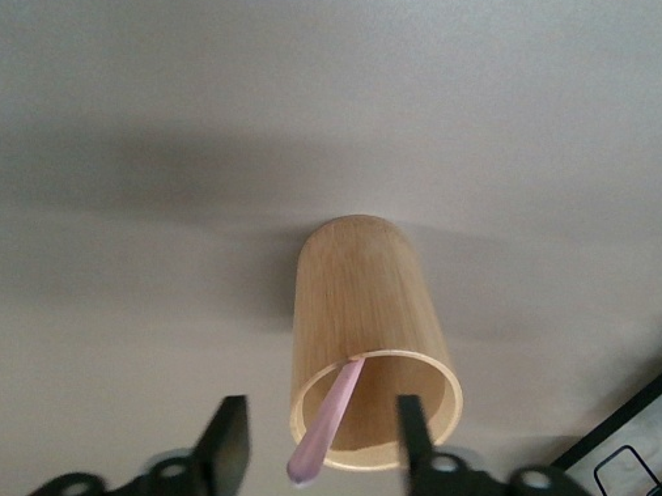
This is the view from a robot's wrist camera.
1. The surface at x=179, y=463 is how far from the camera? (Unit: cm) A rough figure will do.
12
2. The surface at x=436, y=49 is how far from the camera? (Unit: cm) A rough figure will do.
27
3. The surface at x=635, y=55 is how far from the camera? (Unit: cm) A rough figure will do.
27
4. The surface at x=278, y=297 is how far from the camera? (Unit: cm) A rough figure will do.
35
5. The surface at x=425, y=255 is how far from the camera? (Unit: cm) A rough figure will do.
34
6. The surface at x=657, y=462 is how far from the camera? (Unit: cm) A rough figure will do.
46
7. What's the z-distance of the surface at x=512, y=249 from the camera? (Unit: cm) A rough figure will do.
34
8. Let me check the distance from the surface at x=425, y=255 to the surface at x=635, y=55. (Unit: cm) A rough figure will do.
17
